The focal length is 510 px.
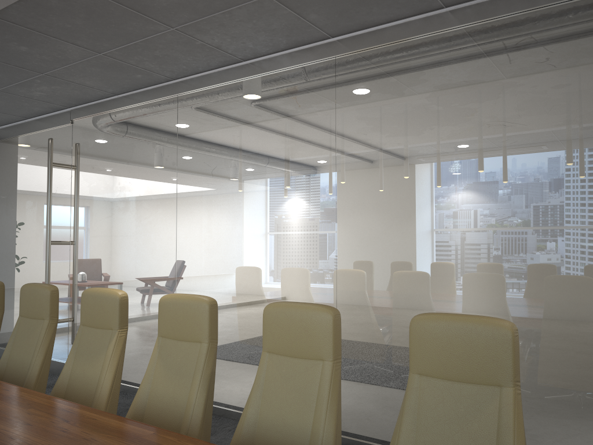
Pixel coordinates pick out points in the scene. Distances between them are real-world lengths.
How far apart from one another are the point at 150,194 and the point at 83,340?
2656 millimetres

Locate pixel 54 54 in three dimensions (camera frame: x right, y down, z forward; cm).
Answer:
(-229, -159, 487)

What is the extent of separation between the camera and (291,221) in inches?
186

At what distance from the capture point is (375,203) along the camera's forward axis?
424 cm

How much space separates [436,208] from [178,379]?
7.45 feet

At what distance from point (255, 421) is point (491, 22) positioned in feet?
10.5

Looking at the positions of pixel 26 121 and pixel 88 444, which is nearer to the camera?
pixel 88 444

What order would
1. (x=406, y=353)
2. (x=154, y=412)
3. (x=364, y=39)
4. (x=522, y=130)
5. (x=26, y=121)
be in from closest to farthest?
(x=154, y=412) < (x=522, y=130) < (x=406, y=353) < (x=364, y=39) < (x=26, y=121)

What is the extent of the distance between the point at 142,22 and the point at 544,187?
131 inches

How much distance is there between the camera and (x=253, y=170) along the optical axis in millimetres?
4993

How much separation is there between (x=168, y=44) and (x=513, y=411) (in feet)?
13.3

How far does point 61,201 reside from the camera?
22.5ft

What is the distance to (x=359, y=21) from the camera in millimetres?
4164

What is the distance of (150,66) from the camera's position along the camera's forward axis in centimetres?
519

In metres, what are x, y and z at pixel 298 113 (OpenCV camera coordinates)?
(0.02, -1.00, 4.72)

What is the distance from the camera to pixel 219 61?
16.6 ft

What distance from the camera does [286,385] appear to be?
2.48m

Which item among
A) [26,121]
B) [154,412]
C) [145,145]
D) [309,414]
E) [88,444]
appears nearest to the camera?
[88,444]

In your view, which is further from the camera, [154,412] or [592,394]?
[592,394]

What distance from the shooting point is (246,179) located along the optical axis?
198 inches

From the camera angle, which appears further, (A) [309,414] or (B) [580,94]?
(B) [580,94]

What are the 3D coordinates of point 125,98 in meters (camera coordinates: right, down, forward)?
(-2.04, -1.48, 6.12)

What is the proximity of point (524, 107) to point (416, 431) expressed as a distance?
8.28 feet
